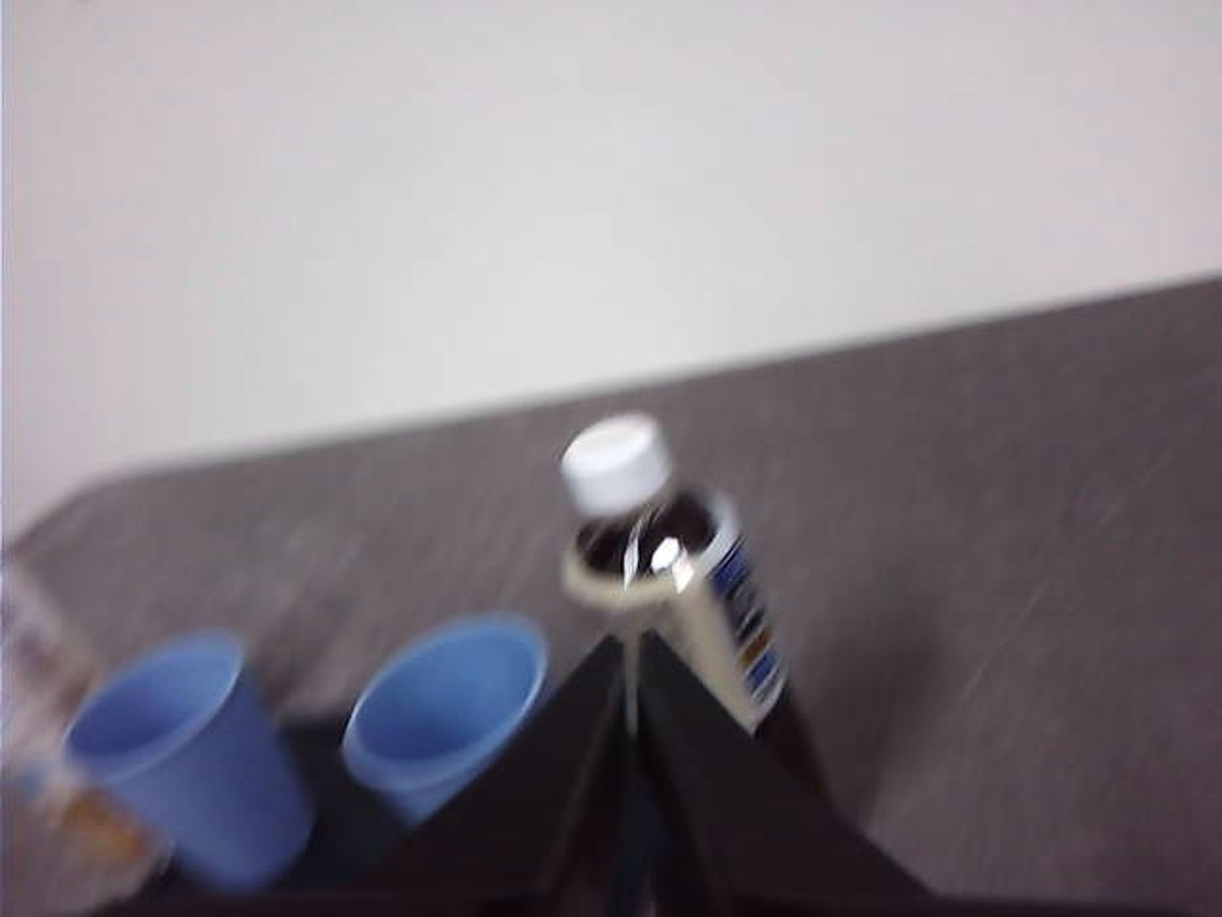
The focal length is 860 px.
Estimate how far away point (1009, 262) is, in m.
0.693
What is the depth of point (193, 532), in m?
0.819
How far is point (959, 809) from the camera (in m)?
0.358
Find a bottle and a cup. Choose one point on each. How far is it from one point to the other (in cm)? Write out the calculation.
Bottle: at (655, 558), depth ≈ 26.5 cm
Cup: at (214, 753), depth ≈ 38.1 cm
Offset in the image plane ≈ 21.5 cm
Depth offset = 38.1 - 26.5 = 11.6 cm
Straight-line distance = √(offset in the image plane² + depth offset²) = √(21.5² + 11.6²) = 24.4 cm
